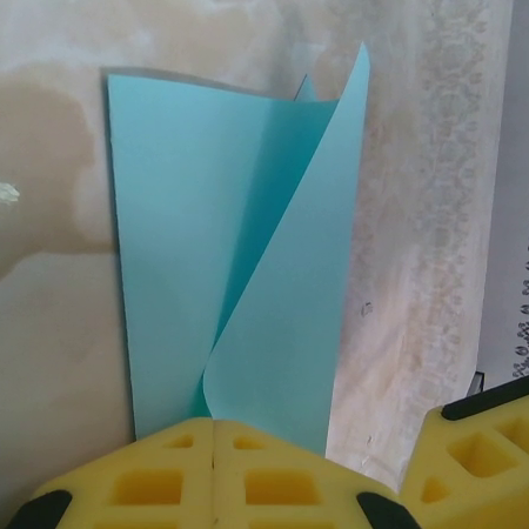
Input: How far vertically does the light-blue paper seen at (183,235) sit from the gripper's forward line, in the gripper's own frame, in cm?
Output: 3.9 cm up.
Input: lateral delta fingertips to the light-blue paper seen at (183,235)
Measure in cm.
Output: 0.6 cm left.
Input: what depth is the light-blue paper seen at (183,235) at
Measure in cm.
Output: 9.0 cm.
